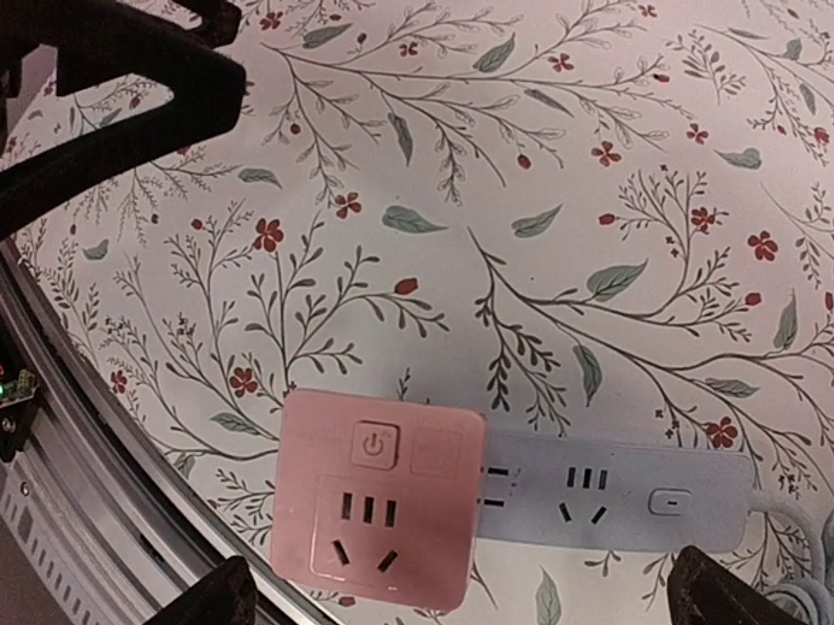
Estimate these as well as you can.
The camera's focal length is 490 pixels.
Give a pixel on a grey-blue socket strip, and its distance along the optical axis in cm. (609, 496), 17.5cm
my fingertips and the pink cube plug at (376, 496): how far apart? Looks like 4.2cm.
